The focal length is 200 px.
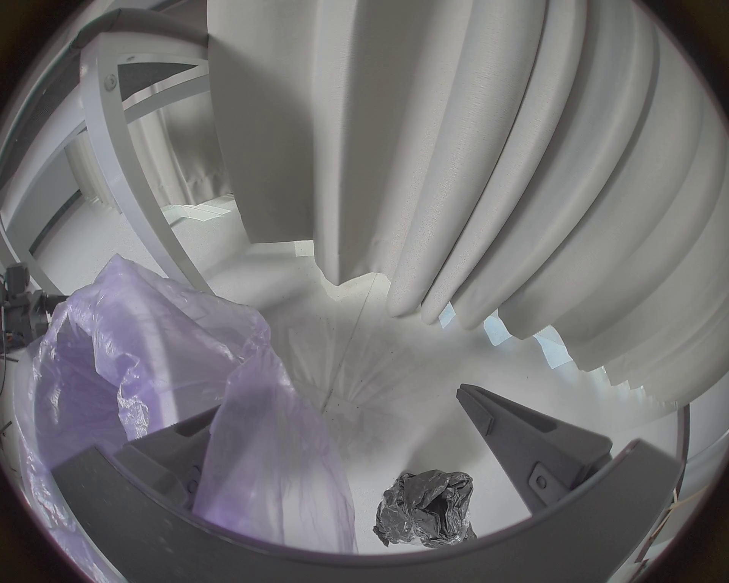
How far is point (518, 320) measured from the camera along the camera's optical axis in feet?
1.016

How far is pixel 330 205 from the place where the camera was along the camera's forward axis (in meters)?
0.225

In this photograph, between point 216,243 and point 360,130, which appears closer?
point 360,130

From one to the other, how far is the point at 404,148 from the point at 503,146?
10.3 centimetres

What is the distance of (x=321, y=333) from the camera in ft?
1.086

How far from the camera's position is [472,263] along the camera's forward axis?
0.658 ft

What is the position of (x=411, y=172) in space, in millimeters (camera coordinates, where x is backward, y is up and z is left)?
(-192, 133, -52)

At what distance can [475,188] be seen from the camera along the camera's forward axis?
0.473 feet

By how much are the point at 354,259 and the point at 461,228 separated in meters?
0.178

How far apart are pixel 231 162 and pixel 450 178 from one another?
329 millimetres

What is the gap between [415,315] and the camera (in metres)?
0.370

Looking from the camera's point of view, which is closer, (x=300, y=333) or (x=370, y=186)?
(x=370, y=186)

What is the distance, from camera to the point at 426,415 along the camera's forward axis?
0.270 m

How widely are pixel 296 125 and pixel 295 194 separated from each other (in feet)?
0.382

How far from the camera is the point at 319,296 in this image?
373mm

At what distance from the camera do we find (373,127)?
0.163m

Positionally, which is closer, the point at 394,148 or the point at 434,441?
the point at 394,148

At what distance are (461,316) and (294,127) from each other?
40.9 centimetres

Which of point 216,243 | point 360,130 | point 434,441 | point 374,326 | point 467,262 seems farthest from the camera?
point 216,243

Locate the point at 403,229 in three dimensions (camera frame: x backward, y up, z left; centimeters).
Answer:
(-25.5, 8.6, -5.3)

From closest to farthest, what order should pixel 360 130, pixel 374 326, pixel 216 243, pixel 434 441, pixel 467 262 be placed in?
1. pixel 360 130
2. pixel 467 262
3. pixel 434 441
4. pixel 374 326
5. pixel 216 243

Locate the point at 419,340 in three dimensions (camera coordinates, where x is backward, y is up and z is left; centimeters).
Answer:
(-34.3, -8.5, -10.0)

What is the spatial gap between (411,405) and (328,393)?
0.130 m
